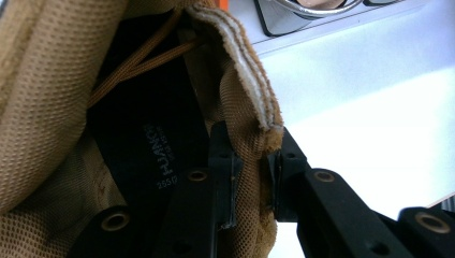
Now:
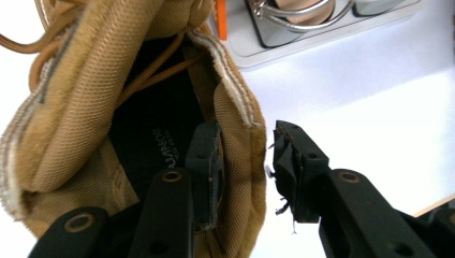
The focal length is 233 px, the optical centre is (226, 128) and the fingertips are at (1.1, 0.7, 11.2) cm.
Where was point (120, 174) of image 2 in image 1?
[105, 176]
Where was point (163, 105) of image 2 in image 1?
[155, 98]
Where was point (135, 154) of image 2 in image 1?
[123, 153]
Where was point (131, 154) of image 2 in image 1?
[118, 152]
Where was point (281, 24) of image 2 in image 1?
[292, 6]
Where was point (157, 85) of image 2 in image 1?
[147, 73]
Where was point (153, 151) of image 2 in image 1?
[145, 149]
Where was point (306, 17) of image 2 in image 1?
[318, 2]
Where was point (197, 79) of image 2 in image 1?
[195, 68]
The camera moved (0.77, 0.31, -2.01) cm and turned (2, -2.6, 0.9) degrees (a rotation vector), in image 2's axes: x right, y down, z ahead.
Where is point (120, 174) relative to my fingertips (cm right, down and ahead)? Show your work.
Match in image 1: (105, 176)
Lens distortion: small
Corrected for the turn = (105, 176) rotated by (-2, 2.6, -0.9) degrees = (118, 185)
Shift in y = 185 - 174 = 11 px
Pixels from centre = 185 - 128 = 57 px
Depth = (focal length × move down - pixels from centre × move ahead) / shift = (233 × 0.31 - 57 × (-2.01)) / 11 = (72.23 - (-114.57)) / 11 = 186.8 / 11 = 17.0 cm
Right of the camera = (x - centre x) × depth / focal length = (120 - 226) × 17.0 / 233 = -7.7 cm
Down from the camera = (y - centre y) × depth / focal length = (174 - 128) × 17.0 / 233 = 3.4 cm
From the fingertips = (right, down, depth) - fingertips = (-7.7, 3.4, 17.0) - (1.1, 0.7, 11.2) = (-8.8, 2.7, 5.8) cm
Between the fingers? no
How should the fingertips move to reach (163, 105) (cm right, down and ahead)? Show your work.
Match in image 1: (155, 98)
Lens distortion: small
Corrected for the turn = (155, 98) rotated by (-2, 2.6, -0.9) degrees = (166, 108)
Shift in x = 166 - 163 = 3 px, too small to triangulate
Depth by eye ≈ 17.5 cm
Right of the camera = (x - centre x) × depth / focal length = (163 - 226) × 17.5 / 233 = -4.7 cm
Down from the camera = (y - centre y) × depth / focal length = (105 - 128) × 17.5 / 233 = -1.7 cm
From the fingertips = (right, down, depth) - fingertips = (-4.7, -1.7, 17.5) - (1.1, 0.7, 11.2) = (-5.8, -2.4, 6.3) cm
Between the fingers? no
